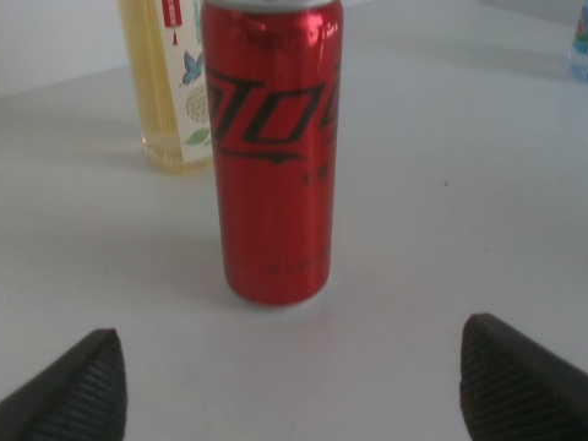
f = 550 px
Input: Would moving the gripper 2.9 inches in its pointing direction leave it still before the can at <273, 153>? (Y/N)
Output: Y
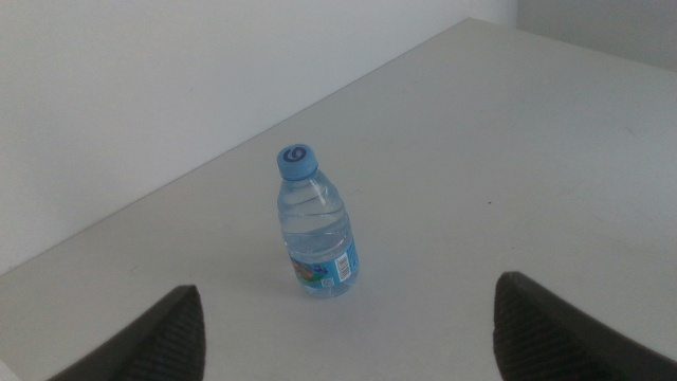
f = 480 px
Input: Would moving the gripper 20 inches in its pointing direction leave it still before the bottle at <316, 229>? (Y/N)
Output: N
